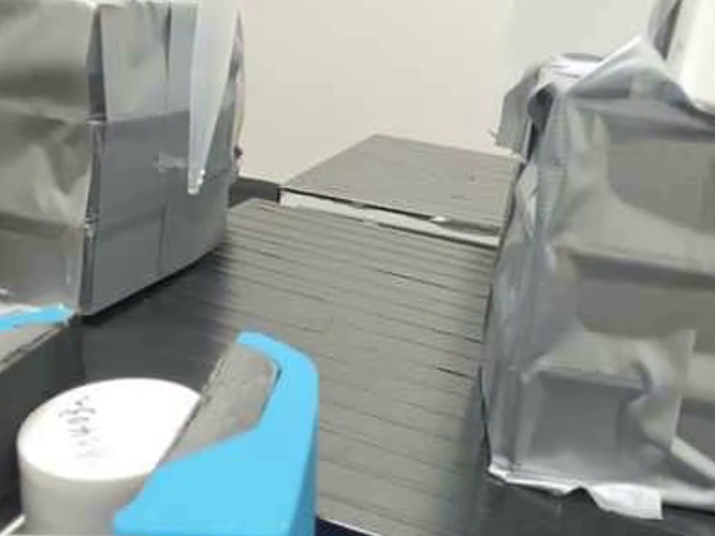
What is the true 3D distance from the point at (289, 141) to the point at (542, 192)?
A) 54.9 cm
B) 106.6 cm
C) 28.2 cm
B)
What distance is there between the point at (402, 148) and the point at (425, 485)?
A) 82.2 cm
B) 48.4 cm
B)
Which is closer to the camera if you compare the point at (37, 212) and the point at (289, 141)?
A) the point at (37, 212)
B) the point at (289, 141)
A)
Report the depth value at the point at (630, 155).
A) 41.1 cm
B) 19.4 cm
B)
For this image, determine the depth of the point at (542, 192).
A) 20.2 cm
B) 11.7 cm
A)
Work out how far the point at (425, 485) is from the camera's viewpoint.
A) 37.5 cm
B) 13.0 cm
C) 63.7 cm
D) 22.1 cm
D)
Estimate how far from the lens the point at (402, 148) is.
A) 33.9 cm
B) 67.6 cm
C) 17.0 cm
B)
